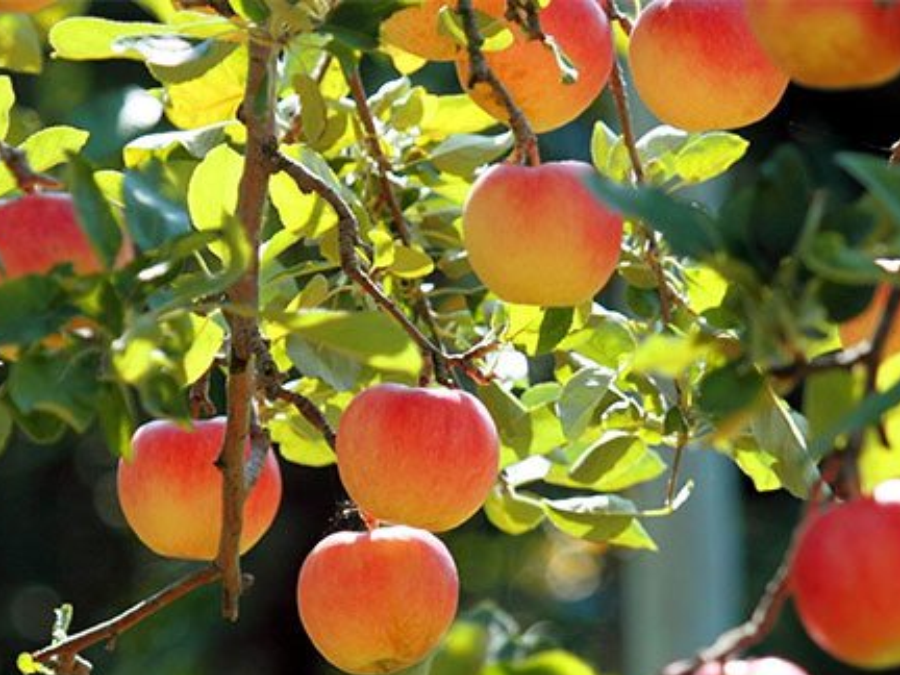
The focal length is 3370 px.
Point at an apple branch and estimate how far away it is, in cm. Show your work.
Position in the image: (244, 317)
Edge pixels: (228, 617), (261, 38)
Size in pixels = sqrt((261 - 228)^2 + (617 - 38)^2) = 580 px
Real size: about 26.5 cm
Depth = focal length * real size / size in pixels = 3370 * 26.5 / 580 = 154.0 cm
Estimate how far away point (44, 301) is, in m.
1.40
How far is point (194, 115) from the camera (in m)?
1.74
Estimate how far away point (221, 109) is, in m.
1.74
